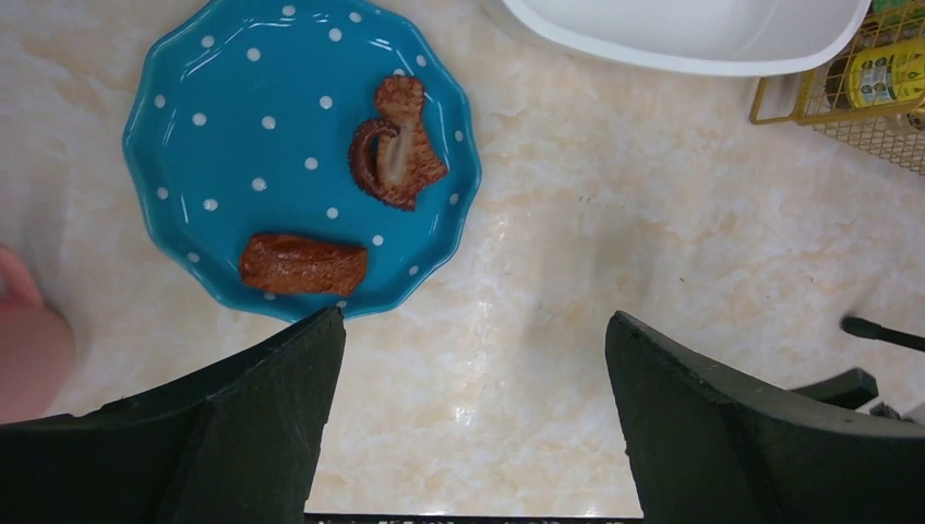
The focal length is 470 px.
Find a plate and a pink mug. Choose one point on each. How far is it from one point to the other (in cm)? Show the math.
Plate: pixel (264, 73), depth: about 27.3 cm
Pink mug: pixel (36, 335), depth: about 23.7 cm
Gap across the image: about 17.8 cm
Depth gap = 27.3 - 23.7 = 3.6 cm
Total distance = sqrt(gap across the image^2 + depth gap^2) = sqrt(17.8^2 + 3.6^2) = 18.2 cm
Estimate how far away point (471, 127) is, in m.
0.298
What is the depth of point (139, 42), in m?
0.261
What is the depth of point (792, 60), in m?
0.294
